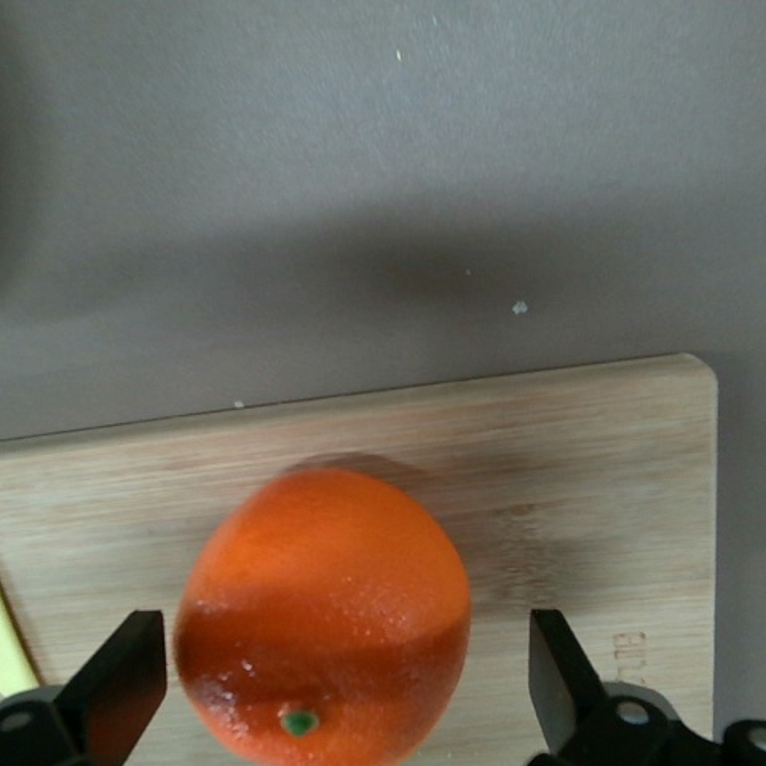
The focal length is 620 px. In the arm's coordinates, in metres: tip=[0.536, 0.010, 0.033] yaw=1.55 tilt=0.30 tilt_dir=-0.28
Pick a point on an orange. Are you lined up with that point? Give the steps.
Orange: at (324, 615)
Spot straight below the gripper: (349, 623)
Gap right in the image ≈ 0.000 m
Gap up in the image ≈ 0.024 m
Image right, in the arm's axes = (cos(yaw), sin(yaw)) = (cos(1.55), sin(1.55)) = (0.021, 1.000)
Image up, in the arm's axes = (-sin(yaw), cos(yaw)) = (-1.000, 0.021)
Move = gap right · image right + gap up · image up = 0.000 · (0.021, 1.000) + 0.024 · (-1.000, 0.021) = (-0.024, 0.001) m
Target = tip + move = (0.536, 0.010) + (-0.024, 0.001) = (0.512, 0.011) m
Length of the move = √((-0.024)² + 0.001²) = 0.024 m
Lined up (within 0.02 m)? 0.024 ≥ 0.02, so no
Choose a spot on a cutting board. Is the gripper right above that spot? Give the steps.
Cutting board: at (568, 479)
Spot straight below the gripper: (349, 623)
Gap right in the image ≈ 0.061 m
Gap up in the image ≈ 0.028 m
Image right, in the arm's axes = (cos(yaw), sin(yaw)) = (cos(1.55), sin(1.55)) = (0.021, 1.000)
Image up, in the arm's axes = (-sin(yaw), cos(yaw)) = (-1.000, 0.021)
Move = gap right · image right + gap up · image up = 0.061 · (0.021, 1.000) + 0.028 · (-1.000, 0.021) = (-0.027, 0.062) m
Target = tip + move = (0.536, 0.010) + (-0.027, 0.062) = (0.509, 0.072) m
Length of the move = √((-0.027)² + 0.062²) = 0.068 m
Lined up (within 0.02 m)? 0.068 ≥ 0.02, so no
